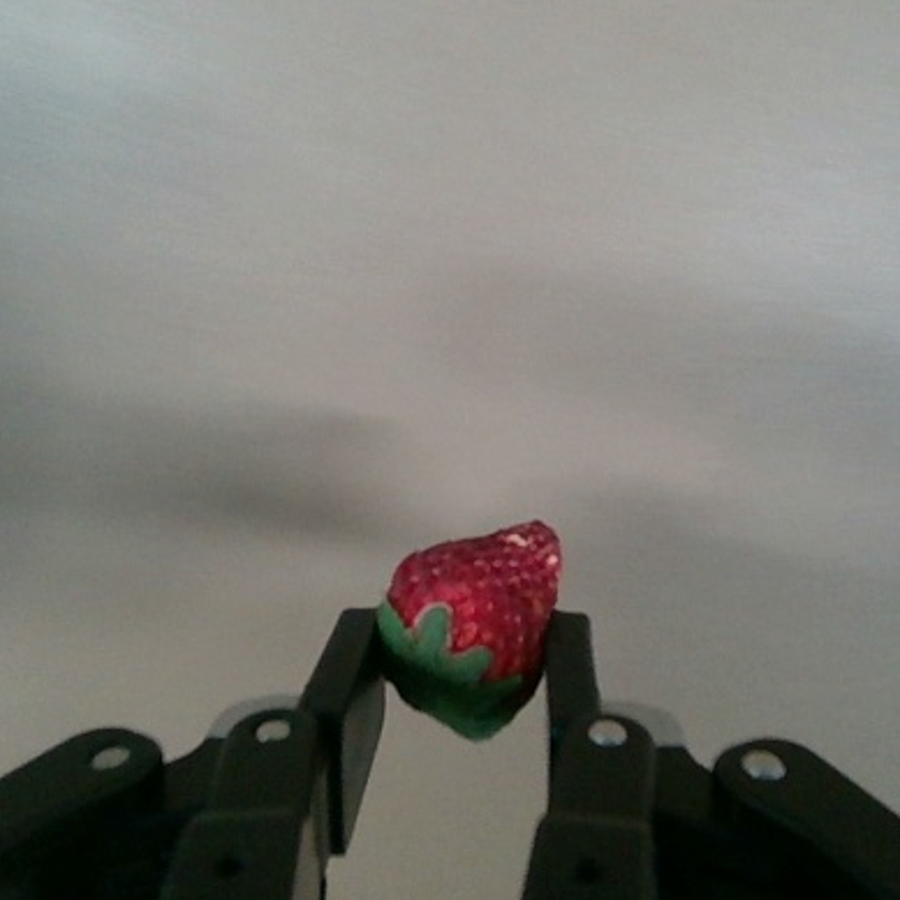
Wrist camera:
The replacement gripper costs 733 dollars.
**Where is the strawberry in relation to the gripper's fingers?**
The strawberry is held between the two gripper fingers.

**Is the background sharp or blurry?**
The background is blurry, with only soft grey patches visible.

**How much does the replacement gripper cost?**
733 dollars

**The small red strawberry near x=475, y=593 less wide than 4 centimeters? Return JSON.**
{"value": true}

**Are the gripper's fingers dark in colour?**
Yes, the gripper's fingers are black or very dark.

